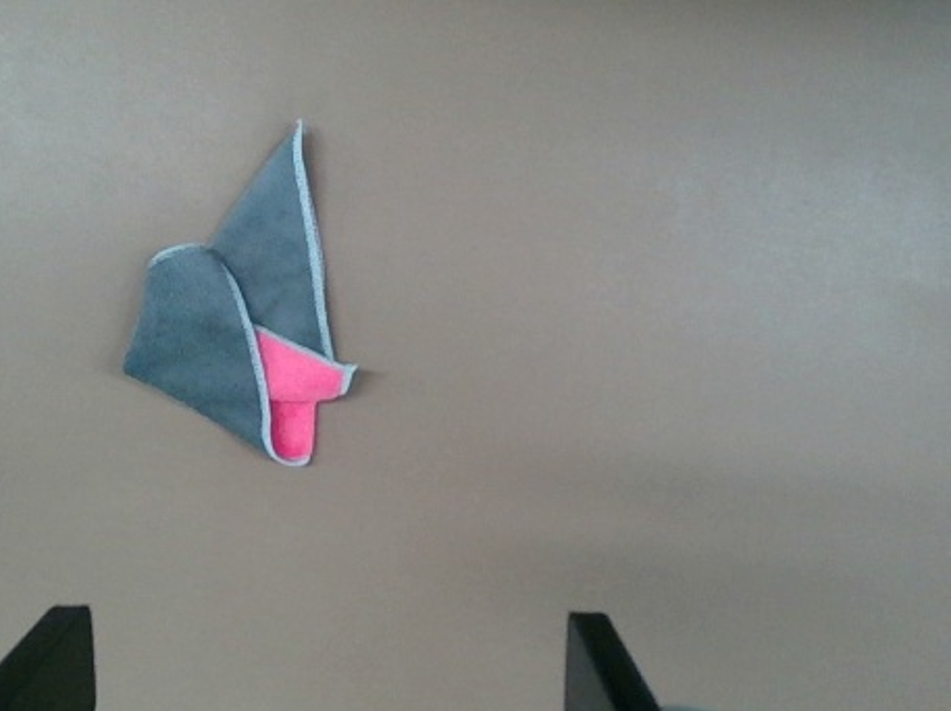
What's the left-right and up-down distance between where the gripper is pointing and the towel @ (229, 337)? Left by 97 mm, then up by 12 mm
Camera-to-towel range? ~559 mm
